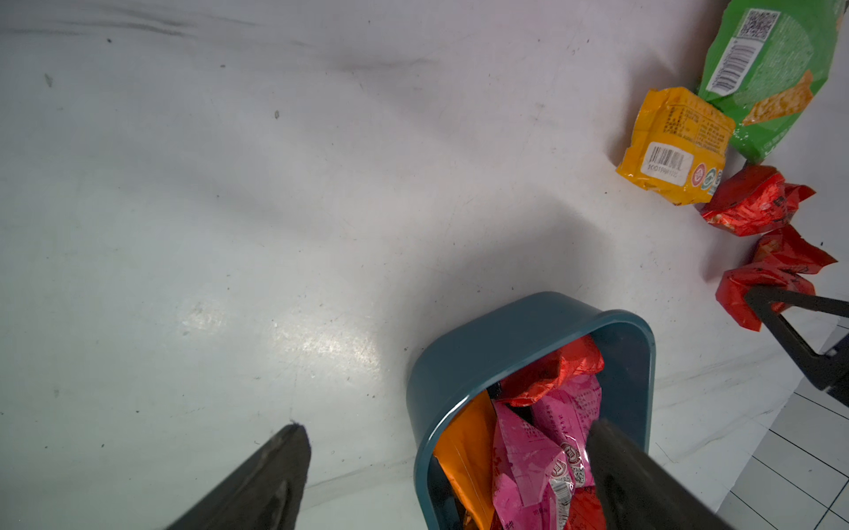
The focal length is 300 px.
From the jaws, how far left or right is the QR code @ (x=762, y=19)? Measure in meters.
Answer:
Right by 0.204 m
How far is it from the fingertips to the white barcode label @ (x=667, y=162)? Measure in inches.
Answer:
8.3 in
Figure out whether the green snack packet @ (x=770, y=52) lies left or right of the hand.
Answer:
Right
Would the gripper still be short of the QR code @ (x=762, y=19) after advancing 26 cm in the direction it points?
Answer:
No
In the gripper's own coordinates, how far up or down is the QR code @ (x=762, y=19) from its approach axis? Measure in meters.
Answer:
Up by 0.132 m
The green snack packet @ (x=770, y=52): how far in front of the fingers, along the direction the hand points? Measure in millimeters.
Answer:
158 mm
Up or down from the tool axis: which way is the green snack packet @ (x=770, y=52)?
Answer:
Up
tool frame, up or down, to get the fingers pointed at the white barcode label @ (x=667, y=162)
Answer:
Up
